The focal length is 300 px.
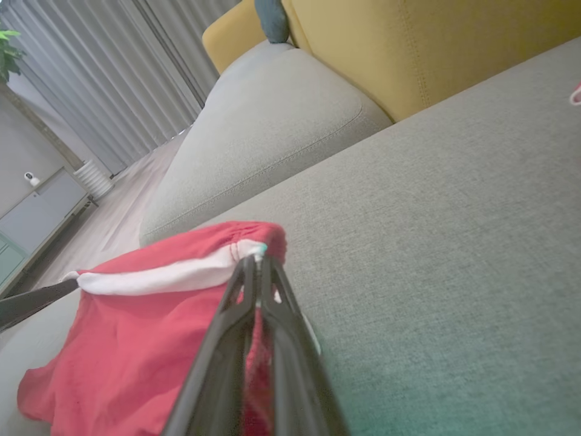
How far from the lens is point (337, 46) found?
0.736 meters

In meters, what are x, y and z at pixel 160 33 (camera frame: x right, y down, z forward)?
(-1.352, -1.926, 3.090)

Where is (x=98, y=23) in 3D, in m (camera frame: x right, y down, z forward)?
(-1.972, -2.011, 2.956)

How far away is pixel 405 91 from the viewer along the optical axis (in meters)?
0.478

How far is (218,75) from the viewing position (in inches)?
132.67

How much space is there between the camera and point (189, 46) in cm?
320.2

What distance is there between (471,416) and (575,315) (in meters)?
0.060

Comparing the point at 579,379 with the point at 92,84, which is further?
the point at 92,84

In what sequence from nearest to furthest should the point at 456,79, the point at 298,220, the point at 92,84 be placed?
1. the point at 298,220
2. the point at 456,79
3. the point at 92,84

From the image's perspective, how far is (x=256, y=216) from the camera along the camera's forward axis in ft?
1.065

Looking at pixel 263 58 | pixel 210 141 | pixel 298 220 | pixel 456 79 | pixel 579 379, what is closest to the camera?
pixel 579 379

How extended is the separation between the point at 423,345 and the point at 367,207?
0.117m

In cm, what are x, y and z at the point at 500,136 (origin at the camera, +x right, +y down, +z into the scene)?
(15.1, -5.8, 23.5)

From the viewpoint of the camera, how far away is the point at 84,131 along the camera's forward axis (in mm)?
3482

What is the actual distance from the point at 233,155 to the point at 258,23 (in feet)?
7.267

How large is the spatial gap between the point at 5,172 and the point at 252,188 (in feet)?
10.038

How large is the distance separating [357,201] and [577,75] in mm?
202

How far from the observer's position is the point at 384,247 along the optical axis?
0.197m

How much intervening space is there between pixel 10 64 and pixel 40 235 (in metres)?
1.654

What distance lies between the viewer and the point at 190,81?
3357 mm

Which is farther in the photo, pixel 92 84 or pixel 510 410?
pixel 92 84

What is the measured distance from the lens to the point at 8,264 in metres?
1.802

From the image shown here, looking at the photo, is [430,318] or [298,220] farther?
[298,220]
